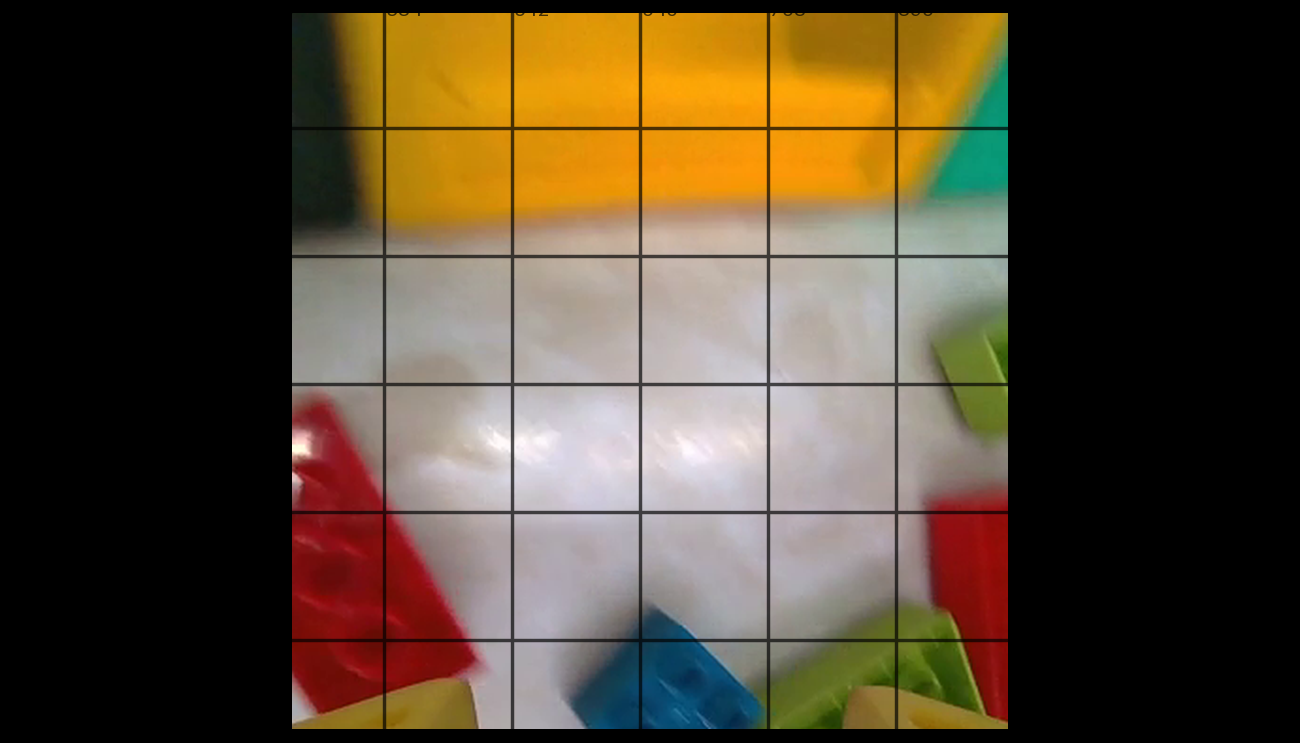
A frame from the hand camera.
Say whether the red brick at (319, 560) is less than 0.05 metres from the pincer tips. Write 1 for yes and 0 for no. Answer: 0
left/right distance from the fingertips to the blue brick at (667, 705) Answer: 0.002 metres to the right.
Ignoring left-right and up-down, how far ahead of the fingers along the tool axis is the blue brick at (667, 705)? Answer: 0.058 metres.
